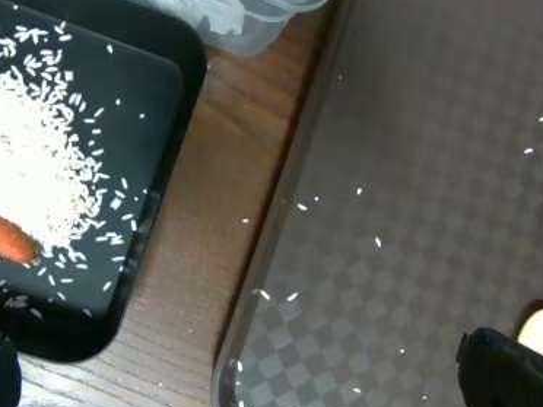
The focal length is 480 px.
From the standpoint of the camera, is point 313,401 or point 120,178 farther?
point 313,401

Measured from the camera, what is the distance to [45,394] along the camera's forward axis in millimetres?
260

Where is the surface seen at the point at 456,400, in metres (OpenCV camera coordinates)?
(0.117, 0.126, 0.315)

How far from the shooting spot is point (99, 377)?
267mm

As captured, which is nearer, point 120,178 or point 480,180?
point 120,178

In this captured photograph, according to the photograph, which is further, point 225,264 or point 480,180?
point 480,180

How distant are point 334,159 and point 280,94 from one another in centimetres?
5.4

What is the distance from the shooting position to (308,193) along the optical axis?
0.299 metres

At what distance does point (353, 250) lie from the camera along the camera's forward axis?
0.303 m

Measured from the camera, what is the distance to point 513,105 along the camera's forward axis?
0.337m

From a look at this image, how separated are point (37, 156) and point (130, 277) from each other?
0.087 metres

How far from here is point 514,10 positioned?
342mm

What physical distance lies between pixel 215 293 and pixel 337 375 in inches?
3.58

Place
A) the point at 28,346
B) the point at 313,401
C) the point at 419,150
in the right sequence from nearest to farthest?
the point at 28,346
the point at 313,401
the point at 419,150

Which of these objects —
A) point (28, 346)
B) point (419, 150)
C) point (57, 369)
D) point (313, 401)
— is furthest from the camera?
point (419, 150)

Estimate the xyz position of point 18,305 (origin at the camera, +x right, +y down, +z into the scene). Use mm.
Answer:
(-141, 57, 254)

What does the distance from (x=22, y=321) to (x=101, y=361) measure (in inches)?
1.94

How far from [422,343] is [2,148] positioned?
28.0 cm

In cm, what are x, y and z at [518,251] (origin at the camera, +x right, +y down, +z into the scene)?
(16.5, 3.2, 33.1)

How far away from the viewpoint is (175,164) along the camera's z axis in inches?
11.15

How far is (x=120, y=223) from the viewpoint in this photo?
0.270m

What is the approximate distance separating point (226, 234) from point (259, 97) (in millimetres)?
88

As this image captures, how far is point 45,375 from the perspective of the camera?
0.855 ft
